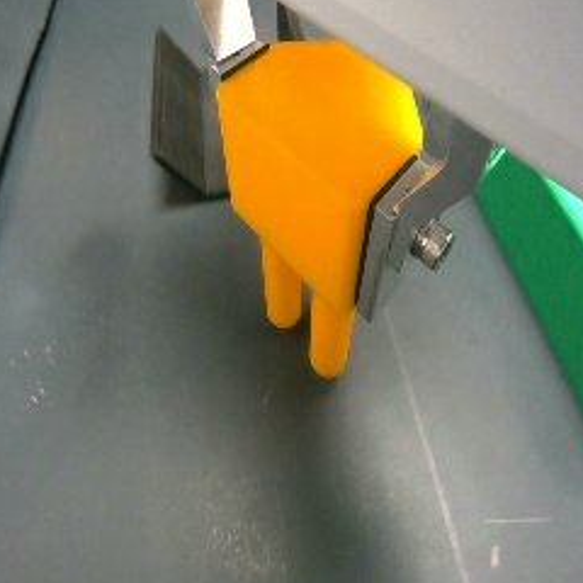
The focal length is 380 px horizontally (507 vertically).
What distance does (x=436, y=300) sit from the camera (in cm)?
22.6

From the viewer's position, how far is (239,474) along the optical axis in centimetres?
18.1

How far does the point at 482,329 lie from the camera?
0.713 ft

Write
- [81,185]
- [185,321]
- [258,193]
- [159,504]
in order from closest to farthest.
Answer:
1. [258,193]
2. [159,504]
3. [185,321]
4. [81,185]

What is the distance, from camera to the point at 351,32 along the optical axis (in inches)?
3.00

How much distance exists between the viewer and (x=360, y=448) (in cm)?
18.6

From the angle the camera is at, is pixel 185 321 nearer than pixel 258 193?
No

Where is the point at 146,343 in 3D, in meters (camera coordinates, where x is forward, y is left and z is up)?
(0.213, 0.082, -0.022)

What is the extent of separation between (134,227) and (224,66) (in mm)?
137

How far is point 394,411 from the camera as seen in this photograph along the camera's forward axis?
0.639 feet

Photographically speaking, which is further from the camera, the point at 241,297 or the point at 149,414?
the point at 241,297

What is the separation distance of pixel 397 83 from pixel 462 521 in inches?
5.72

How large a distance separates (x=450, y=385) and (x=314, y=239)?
11.1cm

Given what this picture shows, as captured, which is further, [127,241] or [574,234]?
[127,241]

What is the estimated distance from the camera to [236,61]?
5.90 inches

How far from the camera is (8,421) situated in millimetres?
193

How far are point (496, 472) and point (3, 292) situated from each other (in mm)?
288

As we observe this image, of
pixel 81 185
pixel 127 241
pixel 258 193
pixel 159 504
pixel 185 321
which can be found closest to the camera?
pixel 258 193

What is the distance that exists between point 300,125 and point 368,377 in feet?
0.369

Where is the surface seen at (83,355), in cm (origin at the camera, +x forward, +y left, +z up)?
(21.0, 11.6, -2.7)

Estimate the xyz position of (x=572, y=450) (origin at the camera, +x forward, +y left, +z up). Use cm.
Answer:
(18.5, -13.8, -5.9)

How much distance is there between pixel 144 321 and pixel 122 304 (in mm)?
18

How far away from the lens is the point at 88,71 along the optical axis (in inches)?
13.41
